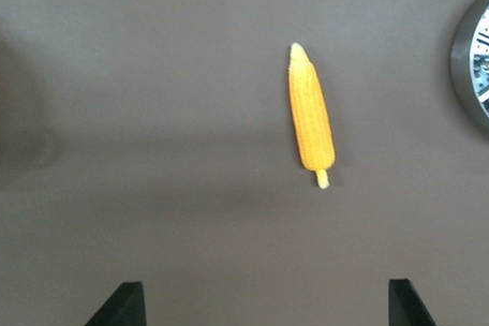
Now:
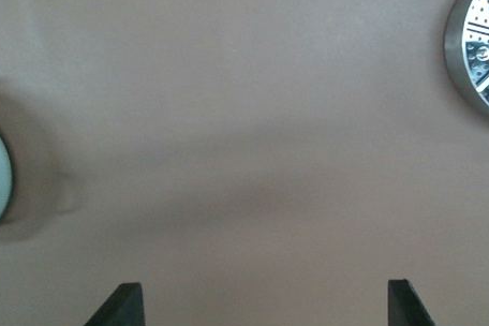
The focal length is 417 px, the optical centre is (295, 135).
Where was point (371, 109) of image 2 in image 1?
[369, 105]
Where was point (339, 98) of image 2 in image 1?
[339, 89]
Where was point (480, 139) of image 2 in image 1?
[473, 151]
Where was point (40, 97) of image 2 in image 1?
[31, 43]
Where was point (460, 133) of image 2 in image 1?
[454, 142]
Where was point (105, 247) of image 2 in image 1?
[77, 208]
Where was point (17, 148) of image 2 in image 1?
[0, 93]
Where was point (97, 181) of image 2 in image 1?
[78, 139]
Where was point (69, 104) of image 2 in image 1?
[61, 55]
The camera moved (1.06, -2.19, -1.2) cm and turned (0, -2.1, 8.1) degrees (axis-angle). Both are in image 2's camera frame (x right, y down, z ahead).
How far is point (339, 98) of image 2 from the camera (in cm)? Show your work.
Match in image 1: (339, 89)
Lens distortion: small
Without the rotation = (339, 89) rotated by (0, 2.1, -8.1) degrees = (348, 82)
Shift in y = 82 - 98 = -16 px
Pixels from centre = 82 - 135 = -53 px
Depth = (focal length * move down - pixels from centre * move ahead) / shift = (417 * (-2.19) - (-53) * (-1.2)) / (-16) = (-913.23 - 63.6) / (-16) = -976.83 / (-16) = 61.1 cm
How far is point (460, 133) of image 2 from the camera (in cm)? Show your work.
Match in image 1: (454, 142)
Lens distortion: small
Without the rotation = (454, 142) rotated by (0, 2.1, -8.1) degrees = (471, 118)
Shift in y = 118 - 133 = -15 px
Pixels from centre = 118 - 135 = -17 px
Depth = (focal length * move down - pixels from centre * move ahead) / shift = (417 * (-2.19) - (-17) * (-1.2)) / (-15) = (-913.23 - 20.4) / (-15) = -933.63 / (-15) = 62.2 cm
